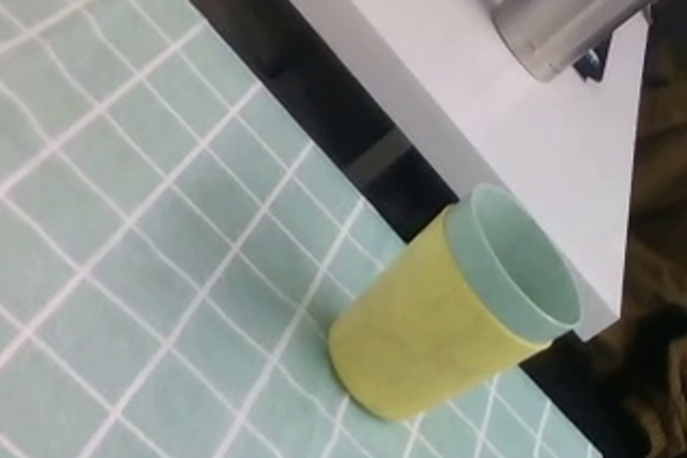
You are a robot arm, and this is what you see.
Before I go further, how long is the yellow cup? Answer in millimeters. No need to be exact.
117 millimetres
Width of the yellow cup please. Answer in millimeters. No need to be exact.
69 millimetres
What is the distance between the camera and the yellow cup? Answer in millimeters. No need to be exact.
551 millimetres
